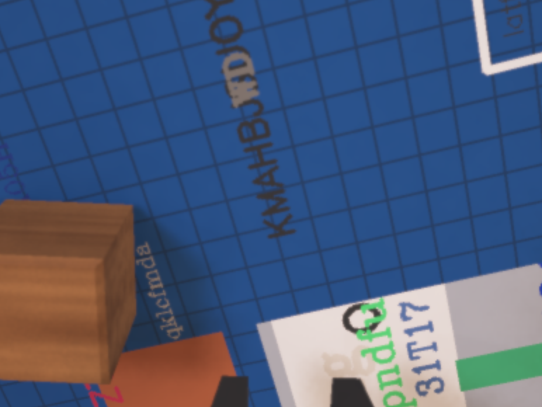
How far is the cube at (47,291) from me, looking through this camera?
11.2cm
how about point (202,91), is it farther than 6cm from the camera
Reply YES or NO.
YES
Estimate the camera's range to point (183,94).
12.6cm
Depth reading at point (76,393)?
15.5cm
Point (344,98) — depth?
12.6cm
How far is point (253,181) from me, looking through this camera?
13.3cm
